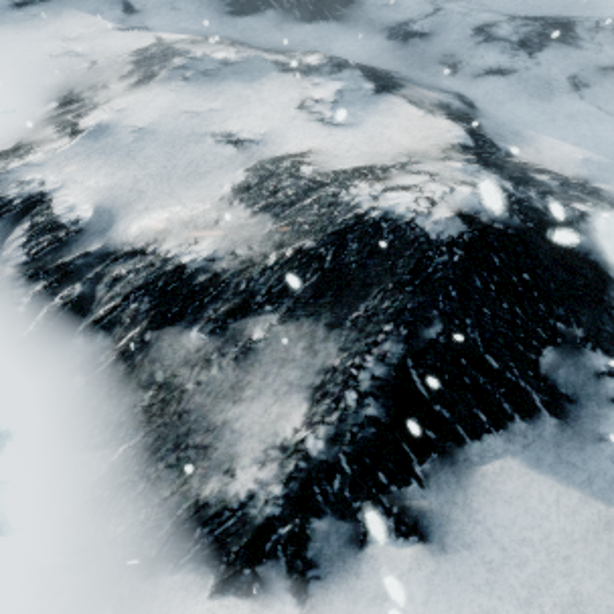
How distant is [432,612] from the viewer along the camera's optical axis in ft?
10.2

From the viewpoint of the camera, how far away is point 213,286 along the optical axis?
4.81 meters

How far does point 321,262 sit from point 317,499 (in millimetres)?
1776

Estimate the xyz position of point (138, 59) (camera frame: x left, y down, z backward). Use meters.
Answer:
(2.02, -2.95, -8.63)

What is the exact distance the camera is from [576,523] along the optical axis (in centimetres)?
340

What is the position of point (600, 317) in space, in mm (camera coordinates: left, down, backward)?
(-2051, 88, -4388)

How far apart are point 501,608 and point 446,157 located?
12.8 ft

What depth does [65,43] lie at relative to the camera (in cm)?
967

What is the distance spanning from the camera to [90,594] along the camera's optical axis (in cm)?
339

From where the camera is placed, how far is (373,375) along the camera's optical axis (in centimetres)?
401

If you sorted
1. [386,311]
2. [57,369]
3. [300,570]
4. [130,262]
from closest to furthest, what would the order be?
[300,570] < [386,311] < [57,369] < [130,262]

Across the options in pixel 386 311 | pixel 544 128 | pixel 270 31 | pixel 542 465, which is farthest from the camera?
pixel 270 31

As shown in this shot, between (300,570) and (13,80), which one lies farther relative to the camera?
(13,80)

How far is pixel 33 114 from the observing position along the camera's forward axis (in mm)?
7937

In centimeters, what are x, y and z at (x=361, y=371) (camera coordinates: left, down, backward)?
(-35, 43, -403)

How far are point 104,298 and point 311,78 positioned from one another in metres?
3.78

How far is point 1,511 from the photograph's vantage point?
3916 mm

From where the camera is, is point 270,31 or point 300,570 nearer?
point 300,570

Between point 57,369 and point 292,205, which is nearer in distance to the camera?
point 57,369

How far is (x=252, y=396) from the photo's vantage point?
4.08 m

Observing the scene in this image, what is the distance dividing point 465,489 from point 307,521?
930 millimetres

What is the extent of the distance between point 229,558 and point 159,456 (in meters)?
0.86

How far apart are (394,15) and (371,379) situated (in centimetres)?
798
